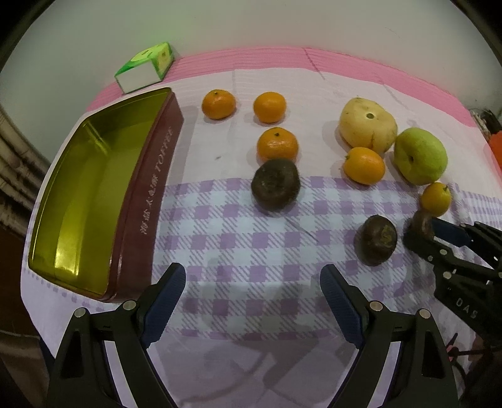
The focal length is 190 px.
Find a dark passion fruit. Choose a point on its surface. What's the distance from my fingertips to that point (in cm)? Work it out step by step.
Where the fingertips would meet: at (251, 262), depth ≈ 13.1 cm
Dark passion fruit: at (276, 182), depth ≈ 14.1 cm
Ahead = object depth - fingertip depth = 14.1 - 13.1 = 1.0 cm
Right of the fingertips ≈ 1.8 cm
Down from the fingertips ≈ -5.7 cm
Distance = √(ahead² + right² + down²) = √(1.0² + 1.8² + (-5.7)²) = 6.1 cm
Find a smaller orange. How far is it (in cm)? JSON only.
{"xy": [218, 104], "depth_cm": 19.3}
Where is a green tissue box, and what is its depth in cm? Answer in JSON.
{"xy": [147, 68], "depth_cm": 25.5}
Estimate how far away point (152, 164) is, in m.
0.152
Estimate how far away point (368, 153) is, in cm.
14.5
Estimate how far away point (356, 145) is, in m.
0.167
